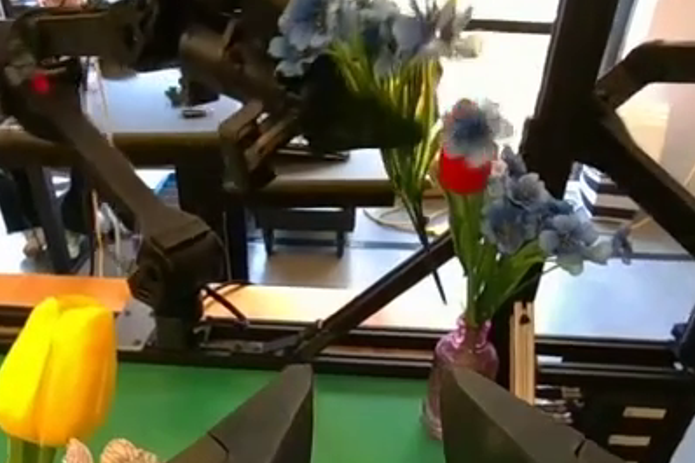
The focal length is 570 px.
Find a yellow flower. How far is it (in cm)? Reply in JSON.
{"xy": [56, 380], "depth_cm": 16.4}
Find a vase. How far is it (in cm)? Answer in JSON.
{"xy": [463, 352], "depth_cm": 51.6}
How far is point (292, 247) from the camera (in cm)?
256.1
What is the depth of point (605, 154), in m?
0.498
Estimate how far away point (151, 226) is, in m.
0.565
